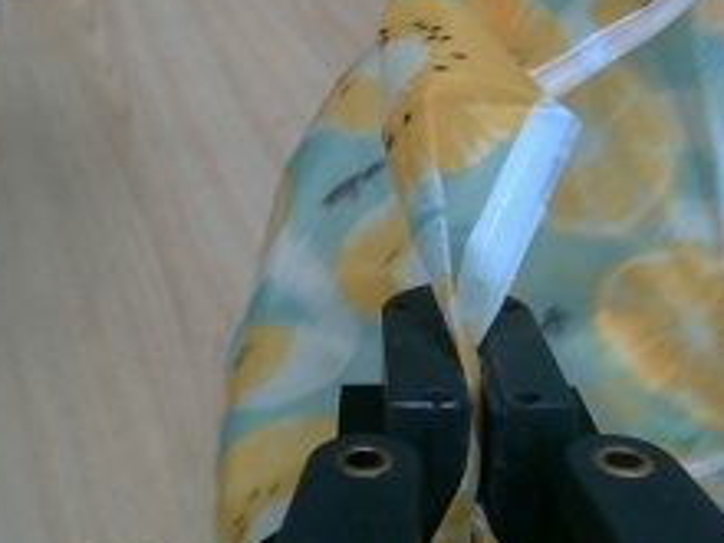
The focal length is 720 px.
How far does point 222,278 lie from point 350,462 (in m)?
0.272

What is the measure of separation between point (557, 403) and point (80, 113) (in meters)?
0.388

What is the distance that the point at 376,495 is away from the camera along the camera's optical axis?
6.5 centimetres

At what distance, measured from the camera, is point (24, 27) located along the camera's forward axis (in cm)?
45.4

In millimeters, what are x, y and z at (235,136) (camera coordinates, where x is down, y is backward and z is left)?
(-73, -393, 68)

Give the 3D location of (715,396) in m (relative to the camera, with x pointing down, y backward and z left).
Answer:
(0.049, -0.272, -0.138)

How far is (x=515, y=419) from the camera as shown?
0.257 feet

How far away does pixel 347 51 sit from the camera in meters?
0.437

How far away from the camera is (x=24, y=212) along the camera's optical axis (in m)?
0.362

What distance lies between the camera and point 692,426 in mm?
264

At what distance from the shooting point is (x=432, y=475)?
0.271 feet

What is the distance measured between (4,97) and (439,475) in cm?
41.2

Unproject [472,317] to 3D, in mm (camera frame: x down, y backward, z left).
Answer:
(6, -97, -15)

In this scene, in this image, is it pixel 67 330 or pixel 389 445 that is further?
pixel 67 330

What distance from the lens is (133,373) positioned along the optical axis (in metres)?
0.307

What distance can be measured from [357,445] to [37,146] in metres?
0.372

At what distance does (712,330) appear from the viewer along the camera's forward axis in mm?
286

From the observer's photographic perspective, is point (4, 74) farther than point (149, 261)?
Yes

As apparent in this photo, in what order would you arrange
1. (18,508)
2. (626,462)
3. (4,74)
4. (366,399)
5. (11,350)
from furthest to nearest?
(4,74) > (11,350) > (18,508) > (366,399) > (626,462)

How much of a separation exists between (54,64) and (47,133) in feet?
0.201

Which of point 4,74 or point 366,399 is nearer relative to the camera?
point 366,399

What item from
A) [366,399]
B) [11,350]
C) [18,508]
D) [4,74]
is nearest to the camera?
[366,399]

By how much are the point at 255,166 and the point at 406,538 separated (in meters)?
0.334
